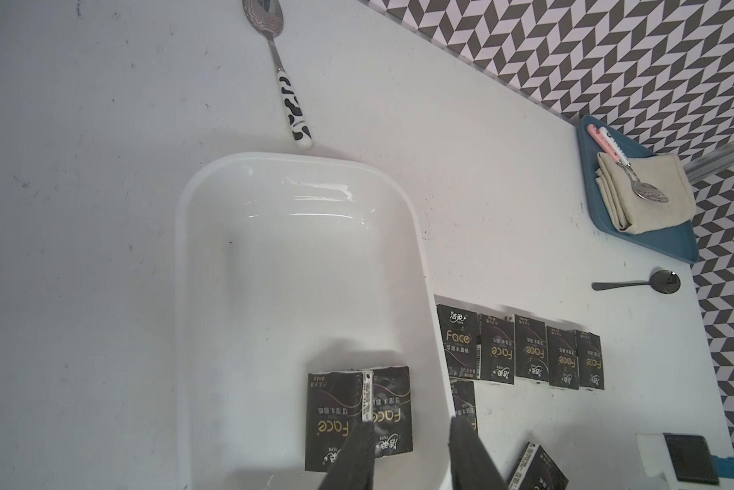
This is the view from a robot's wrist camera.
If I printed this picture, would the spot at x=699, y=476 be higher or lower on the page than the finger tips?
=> lower
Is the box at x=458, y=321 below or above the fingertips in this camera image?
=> above
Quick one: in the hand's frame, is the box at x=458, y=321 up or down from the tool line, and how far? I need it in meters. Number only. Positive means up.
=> -0.101
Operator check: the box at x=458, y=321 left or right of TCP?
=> right
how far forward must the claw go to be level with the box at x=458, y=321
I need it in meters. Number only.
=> 0.171
